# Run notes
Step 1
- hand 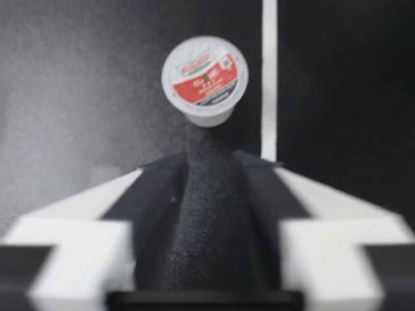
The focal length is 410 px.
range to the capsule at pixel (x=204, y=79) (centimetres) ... 24.3
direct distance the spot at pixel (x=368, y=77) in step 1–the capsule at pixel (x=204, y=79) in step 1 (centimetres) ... 11.4
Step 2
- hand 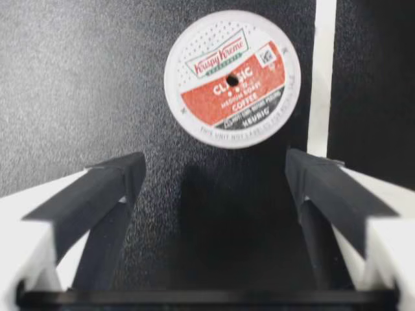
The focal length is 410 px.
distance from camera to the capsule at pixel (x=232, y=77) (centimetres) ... 15.4
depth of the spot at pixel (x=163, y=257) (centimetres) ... 19.1
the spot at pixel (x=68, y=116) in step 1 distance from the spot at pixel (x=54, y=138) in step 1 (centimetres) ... 1.8
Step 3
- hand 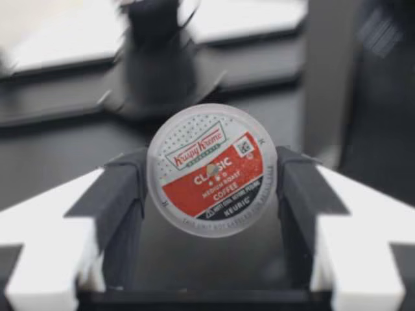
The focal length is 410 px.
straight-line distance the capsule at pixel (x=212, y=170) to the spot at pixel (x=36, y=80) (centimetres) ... 77.5
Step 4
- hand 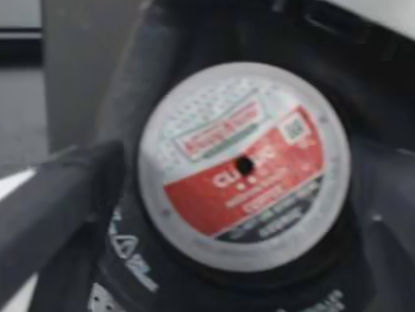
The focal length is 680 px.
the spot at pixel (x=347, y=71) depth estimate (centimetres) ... 16.8
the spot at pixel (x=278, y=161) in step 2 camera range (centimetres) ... 18.8
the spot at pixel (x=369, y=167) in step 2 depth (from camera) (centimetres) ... 18.6
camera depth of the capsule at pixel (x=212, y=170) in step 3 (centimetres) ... 12.0
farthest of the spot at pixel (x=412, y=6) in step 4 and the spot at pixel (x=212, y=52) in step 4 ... spot at pixel (x=212, y=52) in step 4
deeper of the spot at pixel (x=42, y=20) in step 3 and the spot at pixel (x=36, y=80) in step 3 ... spot at pixel (x=42, y=20) in step 3
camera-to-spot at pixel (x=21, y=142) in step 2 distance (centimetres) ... 19.5
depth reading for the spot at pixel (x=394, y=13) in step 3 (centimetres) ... 27.1
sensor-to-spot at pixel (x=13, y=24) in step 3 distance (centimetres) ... 94.5
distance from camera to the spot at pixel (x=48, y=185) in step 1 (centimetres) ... 27.0
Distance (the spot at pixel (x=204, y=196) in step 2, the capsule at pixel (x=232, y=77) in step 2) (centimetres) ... 6.1
